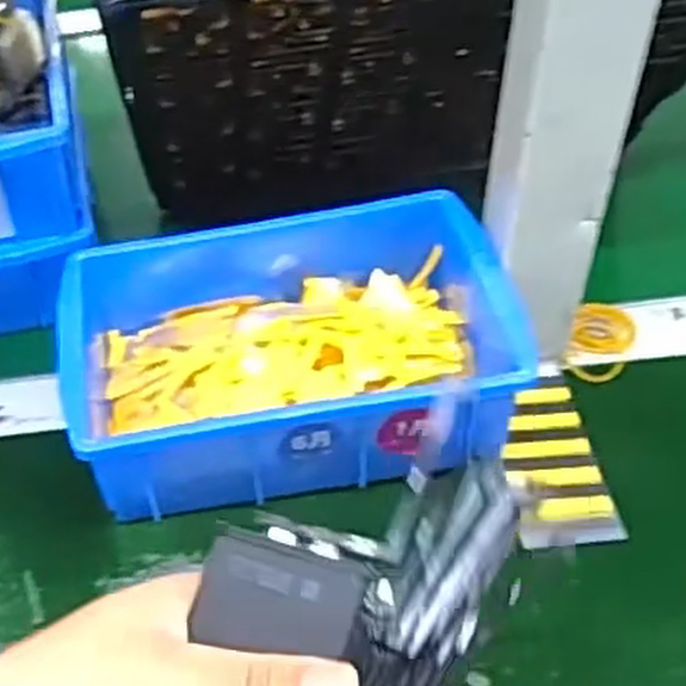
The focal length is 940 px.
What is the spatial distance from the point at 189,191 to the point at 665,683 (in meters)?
0.392

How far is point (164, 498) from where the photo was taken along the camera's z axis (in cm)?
40.4

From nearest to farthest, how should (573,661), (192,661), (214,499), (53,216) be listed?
1. (192,661)
2. (573,661)
3. (214,499)
4. (53,216)

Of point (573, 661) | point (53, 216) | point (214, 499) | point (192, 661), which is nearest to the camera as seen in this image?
point (192, 661)

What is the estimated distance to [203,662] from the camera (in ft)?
0.790

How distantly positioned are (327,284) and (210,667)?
28.2cm

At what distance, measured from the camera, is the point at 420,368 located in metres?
0.450

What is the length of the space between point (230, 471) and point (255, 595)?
0.150 metres

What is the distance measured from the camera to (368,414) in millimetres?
408

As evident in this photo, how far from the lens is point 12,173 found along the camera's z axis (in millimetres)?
451

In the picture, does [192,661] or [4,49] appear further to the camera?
[4,49]

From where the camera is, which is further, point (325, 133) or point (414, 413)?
point (325, 133)

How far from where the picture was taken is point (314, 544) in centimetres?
26.6

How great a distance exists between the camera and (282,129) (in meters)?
0.536

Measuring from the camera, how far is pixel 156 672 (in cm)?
23.8

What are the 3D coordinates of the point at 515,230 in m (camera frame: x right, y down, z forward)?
(0.074, -0.048, 0.428)

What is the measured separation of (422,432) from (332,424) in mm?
39

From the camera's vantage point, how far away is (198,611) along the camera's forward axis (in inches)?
10.35

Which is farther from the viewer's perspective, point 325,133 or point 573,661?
point 325,133

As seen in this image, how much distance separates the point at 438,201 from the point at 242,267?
0.104m

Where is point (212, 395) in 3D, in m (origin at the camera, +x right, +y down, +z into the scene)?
(-0.061, 0.024, 0.433)

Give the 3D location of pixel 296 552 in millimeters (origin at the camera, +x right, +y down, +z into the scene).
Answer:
(-13, 60, 265)

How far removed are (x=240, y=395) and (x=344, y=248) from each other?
10.8 centimetres
